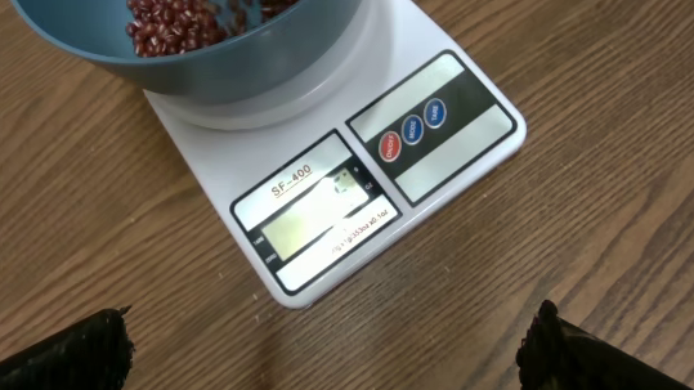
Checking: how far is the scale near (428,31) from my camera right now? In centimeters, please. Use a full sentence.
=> The scale near (428,31) lies at roughly 22.3 cm from the camera.
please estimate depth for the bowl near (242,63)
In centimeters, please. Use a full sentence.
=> The bowl near (242,63) lies at roughly 15.2 cm from the camera.
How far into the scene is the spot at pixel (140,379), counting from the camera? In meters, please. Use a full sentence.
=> The distance between the lens and the spot at pixel (140,379) is 0.209 m.
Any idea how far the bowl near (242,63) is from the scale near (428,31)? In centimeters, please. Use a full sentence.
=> A straight line from the bowl near (242,63) to the scale near (428,31) would be 11.5 cm long.
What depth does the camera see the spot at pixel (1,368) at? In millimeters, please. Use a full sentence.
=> From the viewpoint of this photo, the spot at pixel (1,368) is 64 mm away.
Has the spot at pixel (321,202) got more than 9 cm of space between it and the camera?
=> Yes
